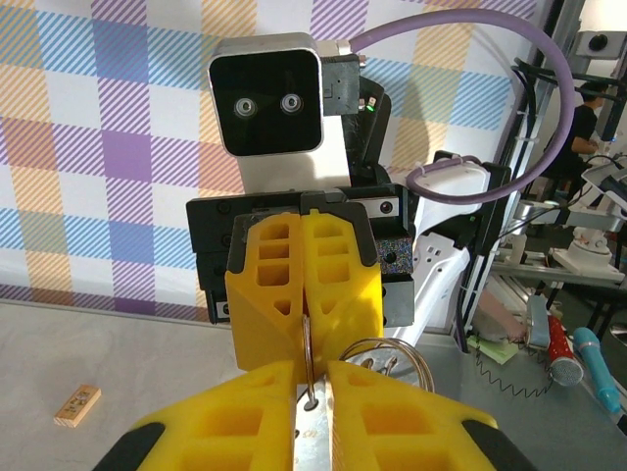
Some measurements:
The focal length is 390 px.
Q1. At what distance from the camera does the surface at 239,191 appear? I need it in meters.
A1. 0.733 meters

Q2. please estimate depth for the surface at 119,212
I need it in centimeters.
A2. 75.0 centimeters

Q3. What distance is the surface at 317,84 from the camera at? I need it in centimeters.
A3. 14.7 centimeters

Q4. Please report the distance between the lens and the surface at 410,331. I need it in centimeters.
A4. 45.8 centimeters

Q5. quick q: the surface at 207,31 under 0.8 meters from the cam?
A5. yep

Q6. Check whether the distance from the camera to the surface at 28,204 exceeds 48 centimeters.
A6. yep

